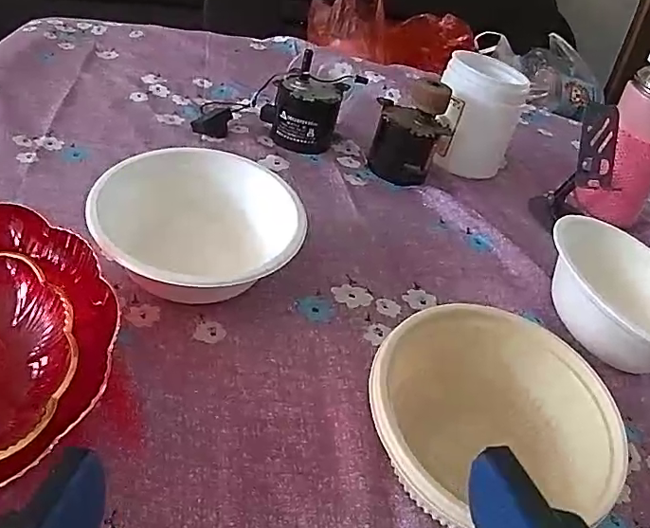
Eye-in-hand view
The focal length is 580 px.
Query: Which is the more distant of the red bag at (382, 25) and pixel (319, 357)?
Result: The red bag at (382, 25).
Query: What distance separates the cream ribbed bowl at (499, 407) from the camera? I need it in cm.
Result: Approx. 32.9cm.
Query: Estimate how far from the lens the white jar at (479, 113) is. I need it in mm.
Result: Approx. 529mm.
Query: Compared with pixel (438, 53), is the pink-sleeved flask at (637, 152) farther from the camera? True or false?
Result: False.
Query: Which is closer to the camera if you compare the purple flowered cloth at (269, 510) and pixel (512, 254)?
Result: The purple flowered cloth at (269, 510).
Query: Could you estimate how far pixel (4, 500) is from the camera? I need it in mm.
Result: Approx. 219mm.
